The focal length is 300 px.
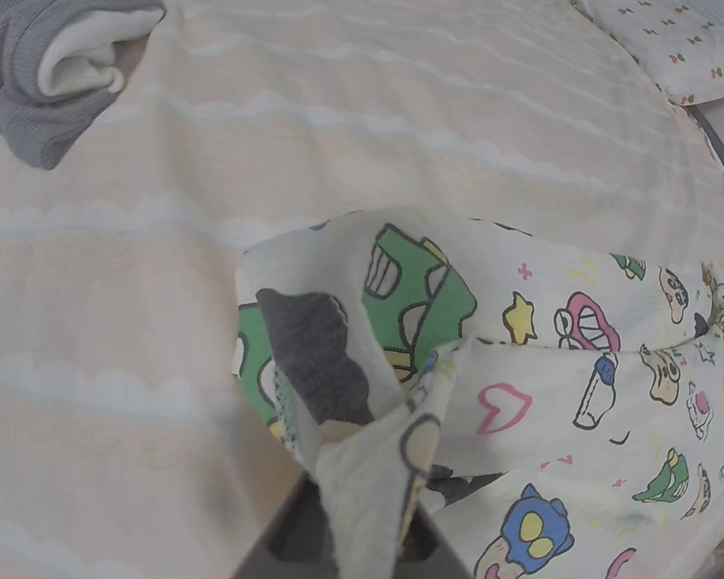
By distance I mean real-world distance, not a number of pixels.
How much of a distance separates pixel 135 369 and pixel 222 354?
0.036 meters

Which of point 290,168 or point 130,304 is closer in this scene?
point 130,304

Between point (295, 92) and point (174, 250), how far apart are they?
114 millimetres

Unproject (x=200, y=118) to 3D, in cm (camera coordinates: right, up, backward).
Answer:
(-8.6, 9.2, -13.8)

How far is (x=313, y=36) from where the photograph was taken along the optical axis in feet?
0.610

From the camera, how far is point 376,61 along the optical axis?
184 millimetres

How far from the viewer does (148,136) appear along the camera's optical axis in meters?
0.124

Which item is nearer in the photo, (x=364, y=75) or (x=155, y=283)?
(x=155, y=283)

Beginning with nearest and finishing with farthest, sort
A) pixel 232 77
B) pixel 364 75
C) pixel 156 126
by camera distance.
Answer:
pixel 156 126, pixel 232 77, pixel 364 75

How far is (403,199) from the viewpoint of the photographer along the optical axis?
0.147 metres

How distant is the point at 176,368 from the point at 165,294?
30mm

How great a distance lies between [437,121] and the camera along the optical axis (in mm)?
174

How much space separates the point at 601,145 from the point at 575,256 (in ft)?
0.604

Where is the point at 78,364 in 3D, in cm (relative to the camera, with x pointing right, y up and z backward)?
(-11.5, -3.1, -9.2)

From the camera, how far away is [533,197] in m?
0.173

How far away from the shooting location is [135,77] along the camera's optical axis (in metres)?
0.148

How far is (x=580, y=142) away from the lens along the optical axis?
21.7cm

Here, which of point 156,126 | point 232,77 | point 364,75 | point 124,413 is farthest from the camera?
point 364,75

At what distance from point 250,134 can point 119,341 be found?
116mm

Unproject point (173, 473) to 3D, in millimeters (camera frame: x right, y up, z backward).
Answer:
(-68, -68, -89)

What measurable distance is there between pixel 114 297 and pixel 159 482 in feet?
0.249

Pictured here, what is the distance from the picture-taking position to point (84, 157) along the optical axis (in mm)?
123
